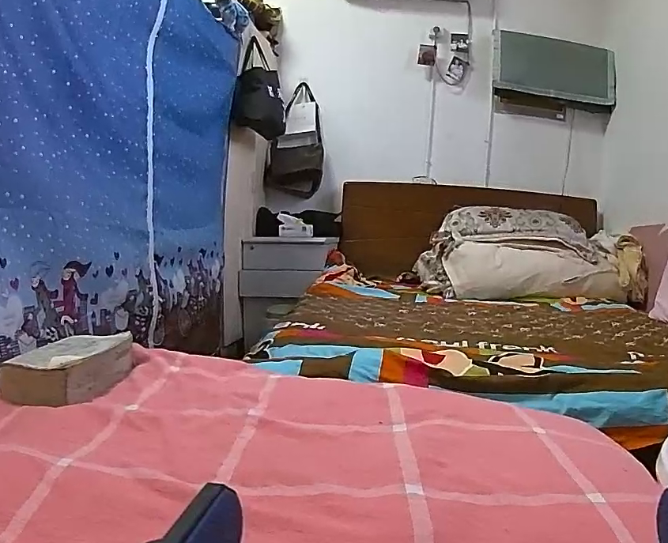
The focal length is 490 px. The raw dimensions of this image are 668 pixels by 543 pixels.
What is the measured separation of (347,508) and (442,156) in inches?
103.07

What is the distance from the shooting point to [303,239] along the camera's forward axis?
2.321m

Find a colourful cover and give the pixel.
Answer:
[492, 356]

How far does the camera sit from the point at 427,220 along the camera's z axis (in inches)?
100.19

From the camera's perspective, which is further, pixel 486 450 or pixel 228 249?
pixel 228 249

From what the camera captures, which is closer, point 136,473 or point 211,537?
point 211,537

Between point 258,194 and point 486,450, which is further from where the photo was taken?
point 258,194

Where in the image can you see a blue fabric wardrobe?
(18,166)

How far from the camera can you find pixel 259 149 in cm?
253.3

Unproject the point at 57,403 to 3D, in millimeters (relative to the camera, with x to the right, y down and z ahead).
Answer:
(-236, 95, 348)

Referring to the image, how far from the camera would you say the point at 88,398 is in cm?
37.9

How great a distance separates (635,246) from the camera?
2.003 m

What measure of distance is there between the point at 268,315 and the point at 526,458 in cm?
199.8

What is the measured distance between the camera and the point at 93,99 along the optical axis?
3.254 feet

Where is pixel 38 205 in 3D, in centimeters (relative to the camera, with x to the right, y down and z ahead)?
(-60.0, -15.5, 84.1)

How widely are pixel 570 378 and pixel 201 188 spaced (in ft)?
4.575

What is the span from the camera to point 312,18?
270.0 cm

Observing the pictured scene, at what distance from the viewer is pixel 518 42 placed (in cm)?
246.2

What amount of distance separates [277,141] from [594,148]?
181.2 cm

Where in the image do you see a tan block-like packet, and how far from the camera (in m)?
(67, 367), 0.354 m
